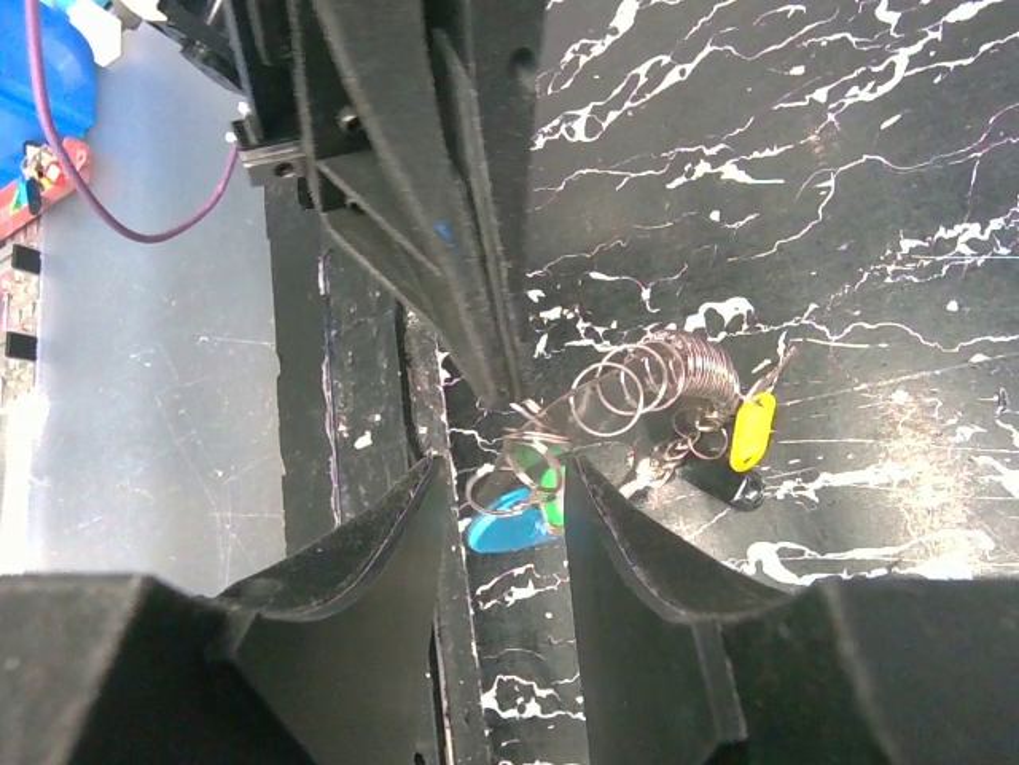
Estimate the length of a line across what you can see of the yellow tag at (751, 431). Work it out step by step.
Physical size ≈ 4.0 cm
Endpoints: (744, 470), (759, 394)
Size in pixels = √((759 - 744)² + (470 - 394)²) = 77 px
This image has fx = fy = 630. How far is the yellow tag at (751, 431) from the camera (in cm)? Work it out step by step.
Distance = focal length · physical size / size in pixels = 630 · 4.0 / 77 = 32.7 cm
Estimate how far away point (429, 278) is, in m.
0.165
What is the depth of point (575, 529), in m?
0.126
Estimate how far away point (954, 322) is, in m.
0.292
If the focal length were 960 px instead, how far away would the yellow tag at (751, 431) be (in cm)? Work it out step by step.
Distance = focal length · physical size / size in pixels = 960 · 4.0 / 77 = 49.9 cm
